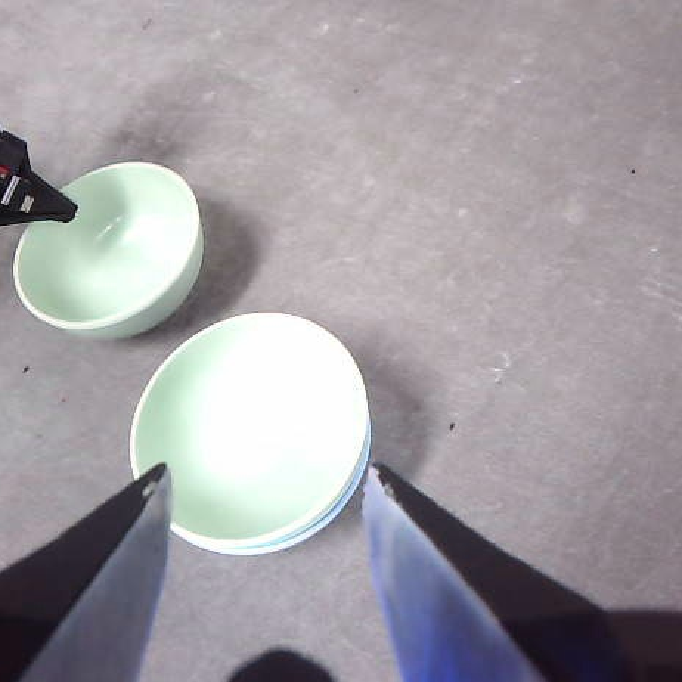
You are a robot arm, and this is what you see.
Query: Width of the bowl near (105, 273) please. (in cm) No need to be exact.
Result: 13
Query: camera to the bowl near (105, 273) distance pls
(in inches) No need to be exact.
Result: 20
